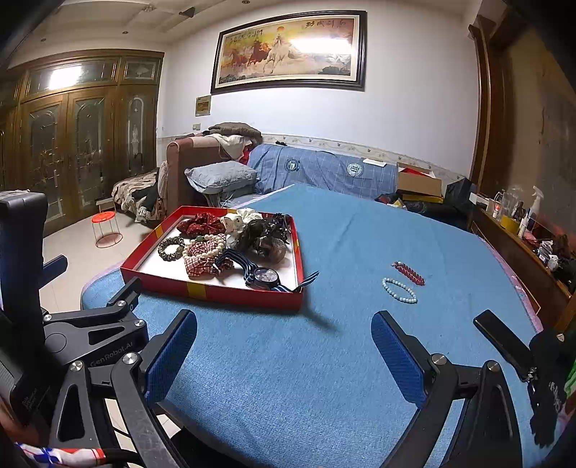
> Would you say the striped-strap watch near <265, 275> or the red tray near <212, 288> is farther from the camera? Use a full sentence.
Checking the striped-strap watch near <265, 275> against the red tray near <212, 288>, the farther from the camera turns out to be the striped-strap watch.
> Compute the depth of the blue-covered table near <324, 360> in camera coordinates. Use a full sentence.
Looking through the camera, the blue-covered table near <324, 360> is about 20.3cm away.
> Straight-line distance, pixel <363, 139> to the blue-covered table near <324, 360>? Use a full sentence.
The straight-line distance between pixel <363, 139> and the blue-covered table near <324, 360> is 201.5cm.
> How far back from the lens is pixel <363, 139>? Use a full sentence.
The range from the camera to pixel <363, 139> is 174.3cm.
> Distance of pixel <194, 158> from camera < 100cm? Answer yes or no.
no
